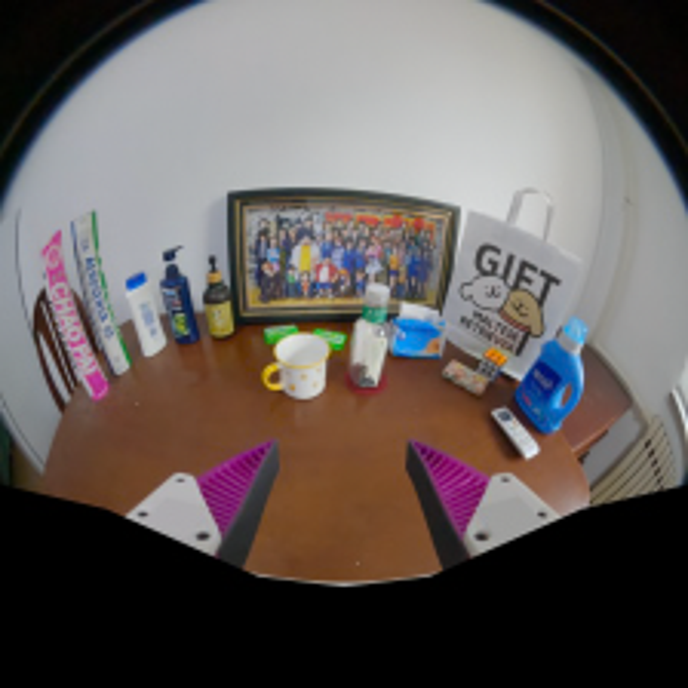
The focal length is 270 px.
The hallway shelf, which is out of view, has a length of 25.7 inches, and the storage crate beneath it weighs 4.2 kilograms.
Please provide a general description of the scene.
A brown wooden table stands before a plain white wall and holds an assortment of household items, including bottles, long upright boxes, a mug and a remote control. A framed group photograph and a printed bag stand towards the back. Two gripper fingers with magenta ribbed surfaces extend into the foreground.
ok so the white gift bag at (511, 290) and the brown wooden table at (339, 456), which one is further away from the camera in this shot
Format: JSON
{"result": "white gift bag"}
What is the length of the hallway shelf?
The hallway shelf is 25.7 inches long.
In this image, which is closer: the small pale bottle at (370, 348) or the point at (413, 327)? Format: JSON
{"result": "small pale bottle"}
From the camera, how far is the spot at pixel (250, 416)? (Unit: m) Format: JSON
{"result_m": 0.440}
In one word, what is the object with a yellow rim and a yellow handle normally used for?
Drinking
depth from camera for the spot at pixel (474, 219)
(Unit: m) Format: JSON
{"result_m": 0.516}
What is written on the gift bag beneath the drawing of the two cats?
The drawing on the bag shows two dogs rather than cats, and the text beneath it reads "MALTESE RETRIEVER".
